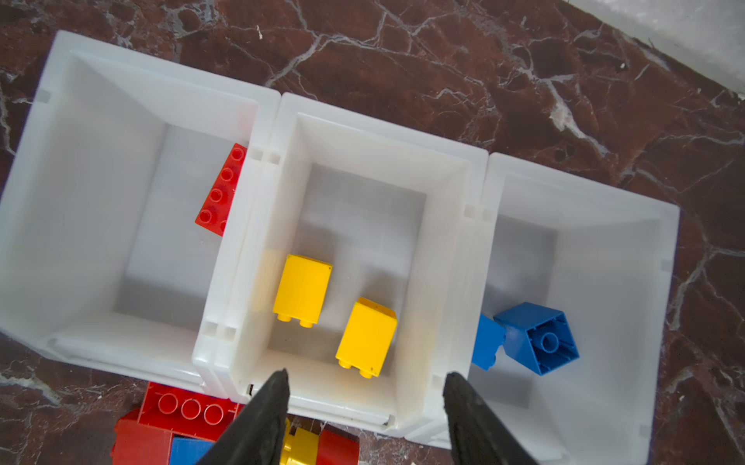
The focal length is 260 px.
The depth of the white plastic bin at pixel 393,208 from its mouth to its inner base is 3.0 inches.
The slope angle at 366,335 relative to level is 3 degrees.
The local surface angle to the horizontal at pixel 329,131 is 88 degrees.
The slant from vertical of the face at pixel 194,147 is 89 degrees.
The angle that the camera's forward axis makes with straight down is 7 degrees.
